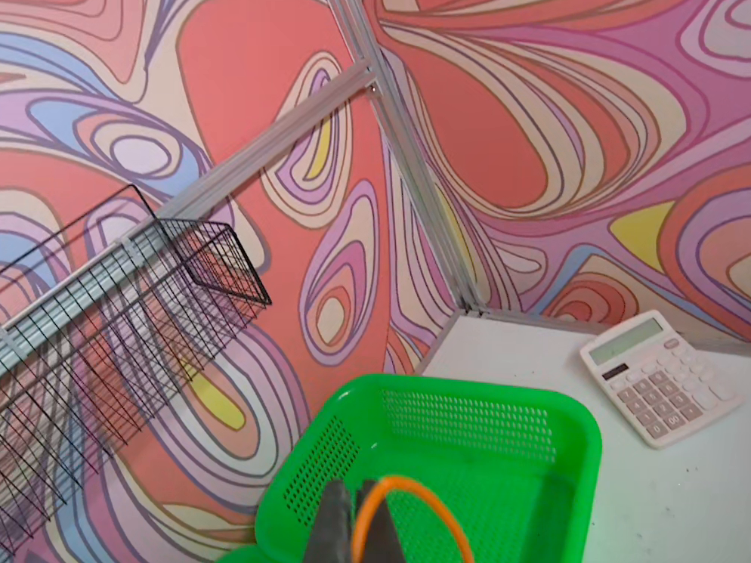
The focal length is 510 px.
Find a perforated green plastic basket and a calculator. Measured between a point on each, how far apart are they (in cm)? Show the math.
Perforated green plastic basket: at (497, 446), depth ≈ 64.7 cm
Calculator: at (658, 379), depth ≈ 62.5 cm
Difference across the image ≈ 21.0 cm
Depth difference = 64.7 - 62.5 = 2.2 cm
Total distance = √(difference across the image² + depth difference²) = √(21.0² + 2.2²) = 21.1 cm
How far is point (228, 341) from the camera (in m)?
0.665
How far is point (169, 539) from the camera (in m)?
0.606
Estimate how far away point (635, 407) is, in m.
0.613
